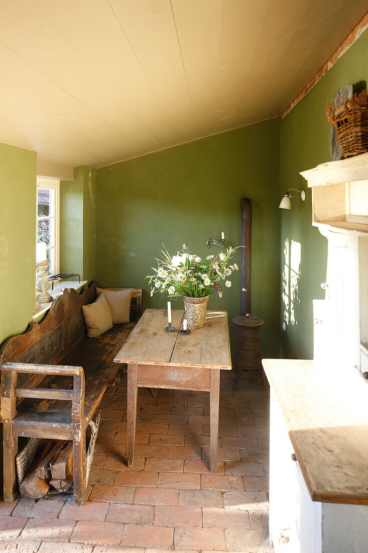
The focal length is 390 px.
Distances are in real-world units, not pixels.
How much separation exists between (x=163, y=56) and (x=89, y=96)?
0.60 meters

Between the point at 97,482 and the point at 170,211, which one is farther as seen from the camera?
the point at 170,211

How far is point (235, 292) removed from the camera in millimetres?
5562

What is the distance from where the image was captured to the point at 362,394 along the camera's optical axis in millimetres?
2031

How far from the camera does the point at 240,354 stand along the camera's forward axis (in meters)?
4.91

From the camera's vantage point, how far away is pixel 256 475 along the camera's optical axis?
3.19m

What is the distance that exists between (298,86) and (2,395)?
3849 mm

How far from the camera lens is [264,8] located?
2107mm

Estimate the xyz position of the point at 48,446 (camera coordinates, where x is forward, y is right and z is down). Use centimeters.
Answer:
(321, -112, 140)

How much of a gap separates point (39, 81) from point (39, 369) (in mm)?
1865

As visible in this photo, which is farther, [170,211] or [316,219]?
[170,211]

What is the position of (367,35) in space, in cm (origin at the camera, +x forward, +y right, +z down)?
(233, 110, -144)

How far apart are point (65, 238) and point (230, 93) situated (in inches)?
107

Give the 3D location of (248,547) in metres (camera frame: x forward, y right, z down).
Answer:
(2.47, 0.41, 1.72)

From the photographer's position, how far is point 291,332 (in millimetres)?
4594

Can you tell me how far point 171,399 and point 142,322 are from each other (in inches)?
40.9

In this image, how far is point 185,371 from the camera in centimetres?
318

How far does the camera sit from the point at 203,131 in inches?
200

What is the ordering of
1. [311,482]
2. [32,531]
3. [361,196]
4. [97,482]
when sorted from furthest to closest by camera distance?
[97,482] → [32,531] → [361,196] → [311,482]

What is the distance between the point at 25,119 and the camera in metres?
2.68

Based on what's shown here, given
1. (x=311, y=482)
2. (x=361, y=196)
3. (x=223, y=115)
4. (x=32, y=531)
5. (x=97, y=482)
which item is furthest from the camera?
(x=223, y=115)

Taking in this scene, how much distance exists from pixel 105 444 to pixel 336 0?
3.76 meters

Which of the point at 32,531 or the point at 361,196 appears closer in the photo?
the point at 361,196
